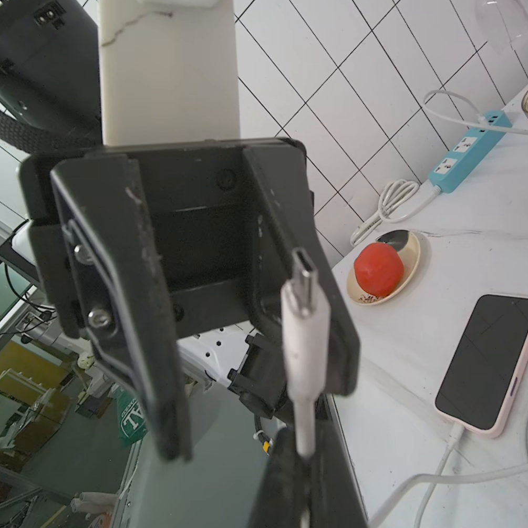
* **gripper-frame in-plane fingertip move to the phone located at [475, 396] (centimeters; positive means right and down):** (17.8, 21.5)
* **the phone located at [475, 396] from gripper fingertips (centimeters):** 34.6
